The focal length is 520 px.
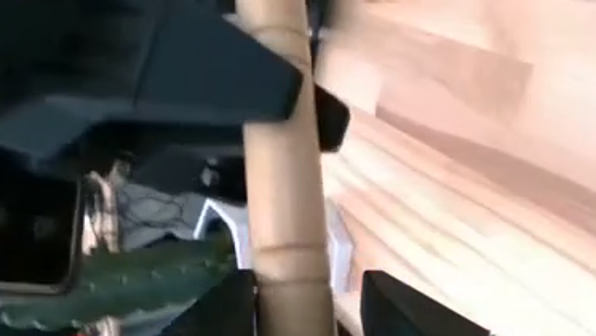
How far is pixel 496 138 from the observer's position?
0.418 meters

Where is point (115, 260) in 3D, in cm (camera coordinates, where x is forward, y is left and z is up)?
(49.2, 17.9, -9.0)

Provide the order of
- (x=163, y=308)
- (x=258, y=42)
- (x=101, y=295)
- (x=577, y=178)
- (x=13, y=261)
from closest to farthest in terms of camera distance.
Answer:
(x=258, y=42), (x=13, y=261), (x=577, y=178), (x=101, y=295), (x=163, y=308)

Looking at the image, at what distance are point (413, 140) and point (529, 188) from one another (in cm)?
12.6

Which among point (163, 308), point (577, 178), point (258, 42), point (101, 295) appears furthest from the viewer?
point (163, 308)

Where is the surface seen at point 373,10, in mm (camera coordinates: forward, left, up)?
(528, -73, 154)

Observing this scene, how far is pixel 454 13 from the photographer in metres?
0.445

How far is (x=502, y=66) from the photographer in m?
0.410

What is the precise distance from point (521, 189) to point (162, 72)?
1.154 ft

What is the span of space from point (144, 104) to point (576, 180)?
0.339 m

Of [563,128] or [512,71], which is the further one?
[512,71]

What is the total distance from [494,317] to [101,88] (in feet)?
1.314

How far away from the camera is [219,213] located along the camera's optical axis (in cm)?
56.7

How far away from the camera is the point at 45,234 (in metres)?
0.164

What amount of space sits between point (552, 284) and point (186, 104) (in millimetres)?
359

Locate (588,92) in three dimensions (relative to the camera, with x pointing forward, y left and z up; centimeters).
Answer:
(35.5, -19.0, 4.9)

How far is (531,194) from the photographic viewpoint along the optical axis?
0.395 metres

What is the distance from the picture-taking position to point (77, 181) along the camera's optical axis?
6.67 inches

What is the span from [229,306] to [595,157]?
34.1 cm

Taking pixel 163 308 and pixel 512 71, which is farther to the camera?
pixel 163 308

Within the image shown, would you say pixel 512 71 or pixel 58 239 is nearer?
pixel 58 239

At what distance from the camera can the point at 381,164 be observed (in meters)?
0.535

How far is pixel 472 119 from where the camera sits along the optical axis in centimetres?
43.6
